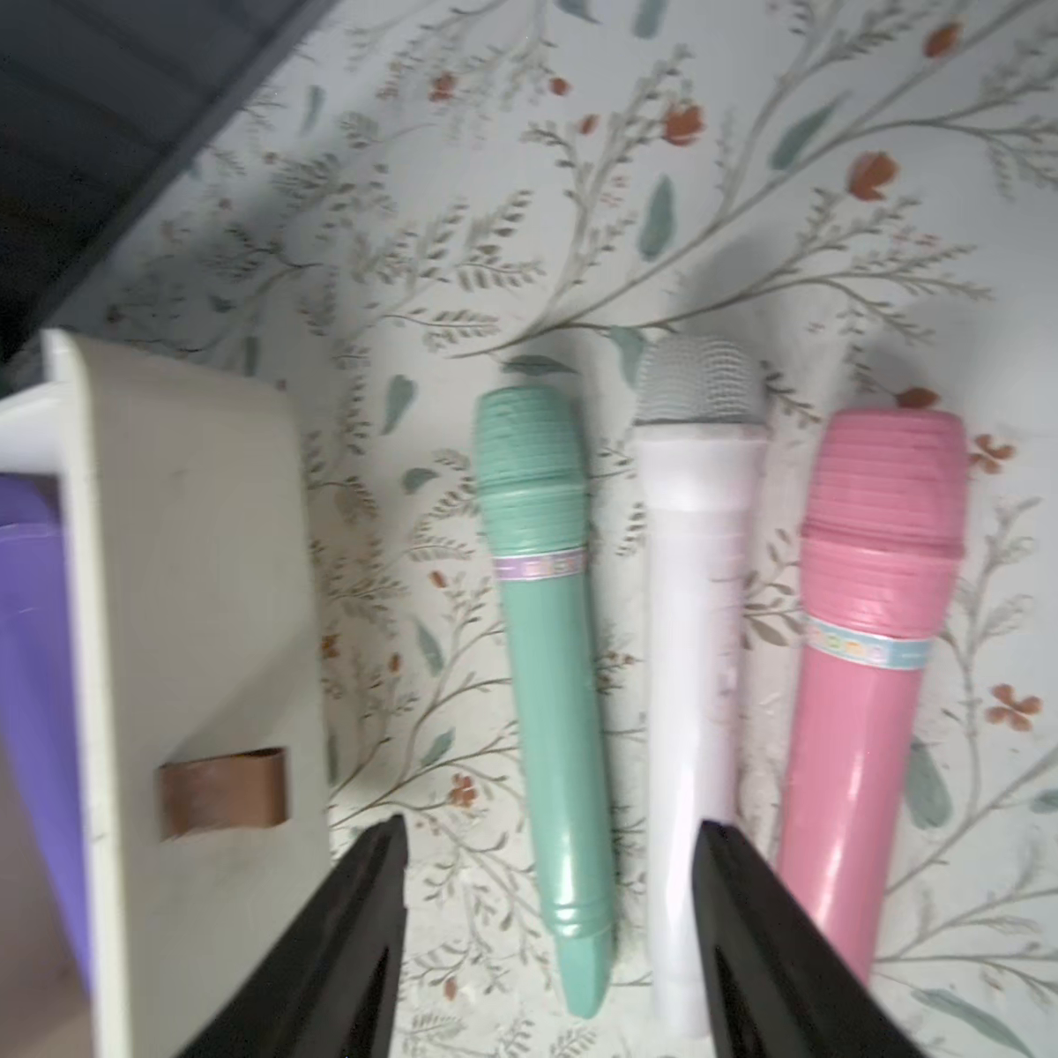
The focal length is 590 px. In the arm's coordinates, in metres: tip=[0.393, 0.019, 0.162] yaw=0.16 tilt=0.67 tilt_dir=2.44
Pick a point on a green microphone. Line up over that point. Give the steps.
Green microphone: at (540, 642)
Where the gripper would land: (724, 687)
Error right in the picture ≈ -0.069 m
Error up in the picture ≈ 0.009 m
Picture right, in the arm's axes = (cos(yaw), sin(yaw)) = (cos(0.16), sin(0.16)) = (0.987, 0.159)
Picture up, in the arm's axes = (-sin(yaw), cos(yaw)) = (-0.159, 0.987)
Move = error right × picture right + error up × picture up = -0.069 × (0.987, 0.159) + 0.009 × (-0.159, 0.987) = (-0.070, -0.002) m
Goal = tip + move = (0.393, 0.019) + (-0.070, -0.002) = (0.323, 0.017) m
Length of the move = √((-0.070)² + (-0.002)²) = 0.070 m
Already lined up (within 0.02 m)? 0.070 ≥ 0.02, so no
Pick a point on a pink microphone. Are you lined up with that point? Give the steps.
Pink microphone: at (875, 595)
Where the gripper would land: (724, 687)
Error right in the picture ≈ 0.047 m
Error up in the picture ≈ 0.033 m
Picture right, in the arm's axes = (cos(yaw), sin(yaw)) = (cos(0.16), sin(0.16)) = (0.987, 0.159)
Picture up, in the arm's axes = (-sin(yaw), cos(yaw)) = (-0.159, 0.987)
Move = error right × picture right + error up × picture up = 0.047 × (0.987, 0.159) + 0.033 × (-0.159, 0.987) = (0.041, 0.040) m
Goal = tip + move = (0.393, 0.019) + (0.041, 0.040) = (0.434, 0.059) m
Length of the move = √(0.041² + 0.040²) = 0.057 m
Lined up (within 0.02 m)? 0.057 ≥ 0.02, so no
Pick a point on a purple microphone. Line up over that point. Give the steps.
Purple microphone: at (2, 595)
Where the gripper would land: (724, 687)
Error right in the picture ≈ -0.273 m
Error up in the picture ≈ 0.023 m
Picture right, in the arm's axes = (cos(yaw), sin(yaw)) = (cos(0.16), sin(0.16)) = (0.987, 0.159)
Picture up, in the arm's axes = (-sin(yaw), cos(yaw)) = (-0.159, 0.987)
Move = error right × picture right + error up × picture up = -0.273 × (0.987, 0.159) + 0.023 × (-0.159, 0.987) = (-0.273, -0.021) m
Goal = tip + move = (0.393, 0.019) + (-0.273, -0.021) = (0.120, -0.002) m
Length of the move = √((-0.273)² + (-0.021)²) = 0.274 m
Already lined up (within 0.02 m)? 0.274 ≥ 0.02, so no
